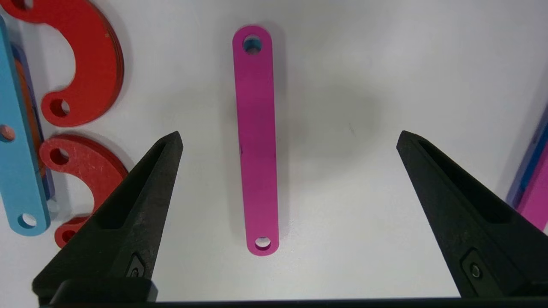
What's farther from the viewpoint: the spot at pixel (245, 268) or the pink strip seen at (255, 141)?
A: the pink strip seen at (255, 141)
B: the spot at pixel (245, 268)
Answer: B
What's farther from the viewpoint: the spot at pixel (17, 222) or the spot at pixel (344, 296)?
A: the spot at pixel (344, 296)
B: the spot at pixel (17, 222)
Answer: A
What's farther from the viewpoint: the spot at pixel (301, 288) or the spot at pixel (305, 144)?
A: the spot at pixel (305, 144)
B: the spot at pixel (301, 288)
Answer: B
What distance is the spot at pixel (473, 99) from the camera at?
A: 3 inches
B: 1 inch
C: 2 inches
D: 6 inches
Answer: D
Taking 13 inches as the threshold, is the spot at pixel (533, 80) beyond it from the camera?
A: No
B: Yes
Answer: A
